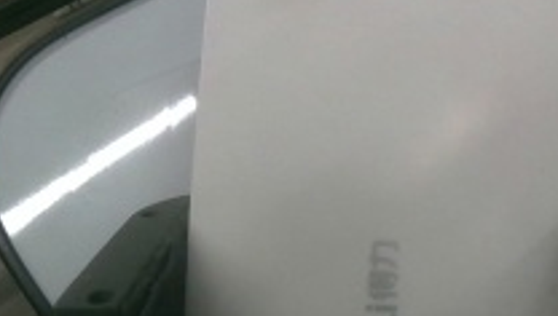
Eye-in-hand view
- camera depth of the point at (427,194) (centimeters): 9
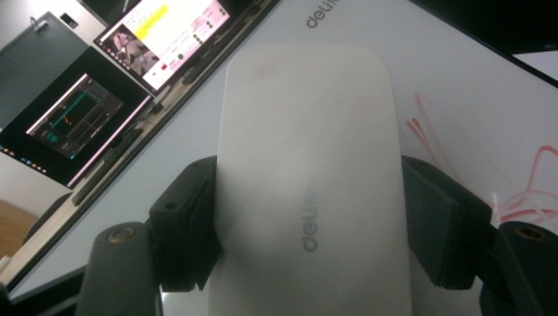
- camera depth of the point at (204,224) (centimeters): 8
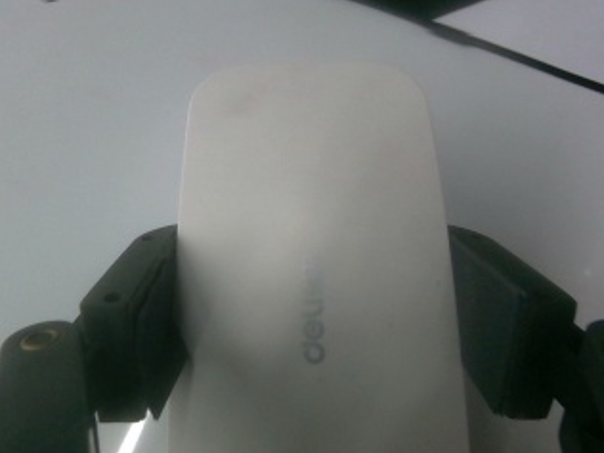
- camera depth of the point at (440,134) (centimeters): 13
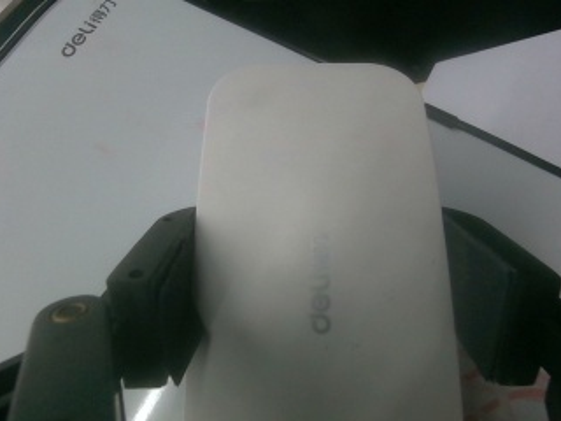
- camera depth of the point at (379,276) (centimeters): 9
